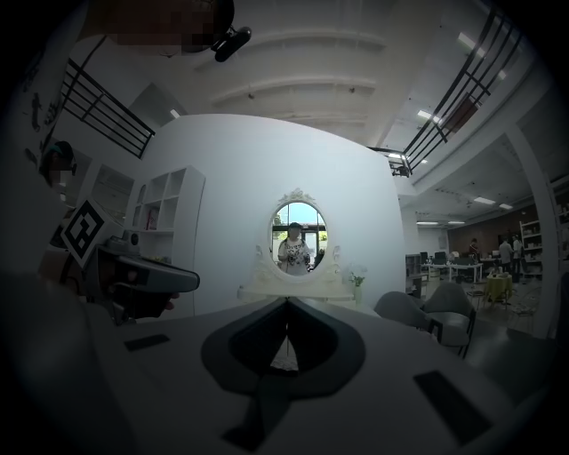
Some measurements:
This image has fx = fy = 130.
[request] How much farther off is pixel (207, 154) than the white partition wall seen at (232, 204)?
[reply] 176 millimeters
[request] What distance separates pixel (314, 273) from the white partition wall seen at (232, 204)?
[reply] 889 millimeters
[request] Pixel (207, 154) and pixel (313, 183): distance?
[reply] 1268 millimeters
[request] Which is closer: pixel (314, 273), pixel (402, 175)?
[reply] pixel (314, 273)
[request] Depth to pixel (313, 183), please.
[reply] 1072 millimeters
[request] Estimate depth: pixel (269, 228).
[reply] 1045 millimeters
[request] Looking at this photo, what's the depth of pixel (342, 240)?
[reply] 963 millimeters
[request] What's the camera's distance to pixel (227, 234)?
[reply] 1099 millimeters
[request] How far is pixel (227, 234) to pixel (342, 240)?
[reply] 943 millimeters
